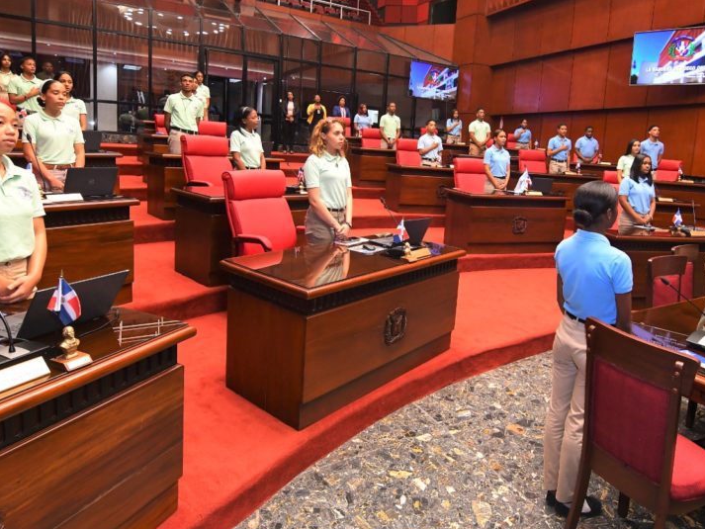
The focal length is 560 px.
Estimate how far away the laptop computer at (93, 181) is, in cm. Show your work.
Edge pixels: (64, 183), (117, 183)
True size ≈ 32.5 cm
Size in pixels = 117 - 64 = 53 px
Distance from the camera = focal length × true size / size in pixels = 560 × 32.5 / 53 = 343.4 cm
